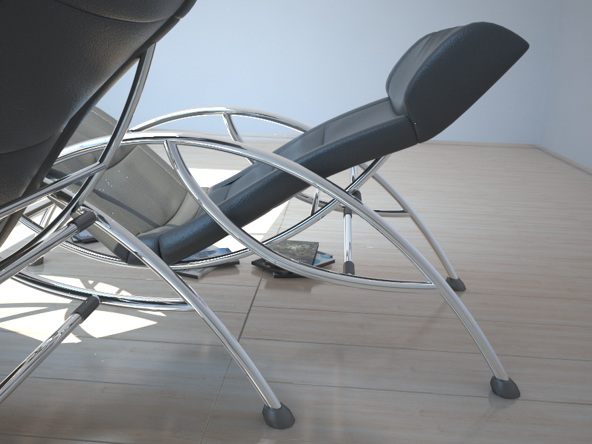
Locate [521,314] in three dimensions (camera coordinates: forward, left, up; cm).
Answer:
(214, -80, -33)

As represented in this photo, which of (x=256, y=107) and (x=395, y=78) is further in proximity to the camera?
(x=256, y=107)

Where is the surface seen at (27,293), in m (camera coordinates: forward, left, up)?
(2.18, 0.98, -0.26)

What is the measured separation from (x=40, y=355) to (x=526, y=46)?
1245 mm

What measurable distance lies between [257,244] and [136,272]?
1.02 m

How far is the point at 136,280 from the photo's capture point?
2.33 meters

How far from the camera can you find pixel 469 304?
222 centimetres

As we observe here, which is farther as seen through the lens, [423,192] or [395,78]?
[423,192]

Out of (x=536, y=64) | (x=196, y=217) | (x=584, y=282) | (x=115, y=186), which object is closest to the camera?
(x=196, y=217)

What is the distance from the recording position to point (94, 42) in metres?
0.83

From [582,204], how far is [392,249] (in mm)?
1724

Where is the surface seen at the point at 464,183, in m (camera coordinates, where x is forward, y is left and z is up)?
(4.36, -1.22, 0.28)

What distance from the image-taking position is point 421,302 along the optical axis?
2.22m

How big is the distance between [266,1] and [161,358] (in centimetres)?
499

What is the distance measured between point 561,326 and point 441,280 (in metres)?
0.76

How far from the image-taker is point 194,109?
225 centimetres

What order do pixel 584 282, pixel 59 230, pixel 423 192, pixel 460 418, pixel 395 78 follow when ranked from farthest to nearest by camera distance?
pixel 423 192 > pixel 584 282 > pixel 395 78 > pixel 460 418 > pixel 59 230

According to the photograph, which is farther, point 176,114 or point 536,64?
point 536,64

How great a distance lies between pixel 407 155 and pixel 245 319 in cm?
377

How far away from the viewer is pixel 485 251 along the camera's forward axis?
9.31 feet

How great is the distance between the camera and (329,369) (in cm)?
172

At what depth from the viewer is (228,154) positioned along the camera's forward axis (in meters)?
5.22

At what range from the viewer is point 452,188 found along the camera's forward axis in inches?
164
